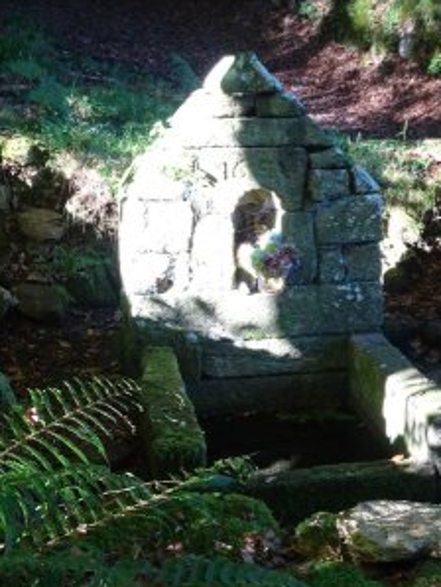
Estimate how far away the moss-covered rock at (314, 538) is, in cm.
406.6
